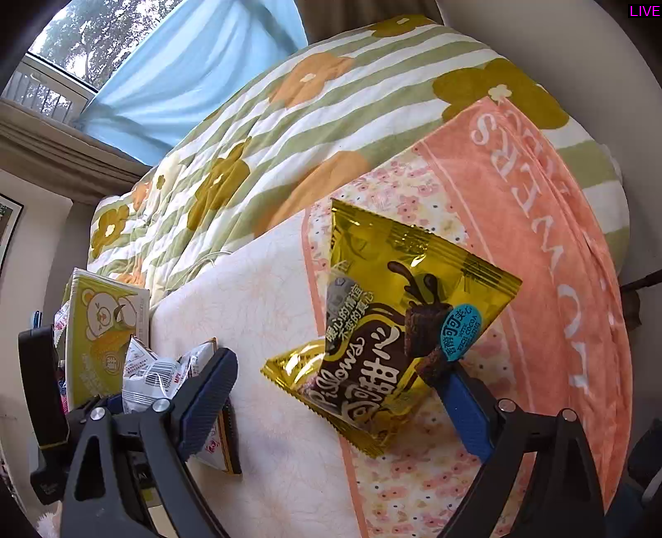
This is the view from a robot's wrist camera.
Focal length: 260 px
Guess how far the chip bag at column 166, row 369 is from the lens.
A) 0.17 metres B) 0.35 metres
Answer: A
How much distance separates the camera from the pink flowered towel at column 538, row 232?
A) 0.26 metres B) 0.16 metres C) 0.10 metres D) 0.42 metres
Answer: C
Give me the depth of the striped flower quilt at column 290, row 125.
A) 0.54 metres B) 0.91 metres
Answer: A
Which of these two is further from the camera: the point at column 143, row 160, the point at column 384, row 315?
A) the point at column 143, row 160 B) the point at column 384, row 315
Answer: A
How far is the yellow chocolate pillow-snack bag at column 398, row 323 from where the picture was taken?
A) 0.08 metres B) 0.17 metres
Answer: A
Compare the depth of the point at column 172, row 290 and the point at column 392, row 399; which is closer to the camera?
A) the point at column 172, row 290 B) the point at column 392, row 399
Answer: B
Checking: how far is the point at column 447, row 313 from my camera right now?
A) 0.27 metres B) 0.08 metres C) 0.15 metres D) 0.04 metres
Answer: B
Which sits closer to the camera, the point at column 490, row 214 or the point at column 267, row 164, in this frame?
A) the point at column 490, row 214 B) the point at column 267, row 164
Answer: A
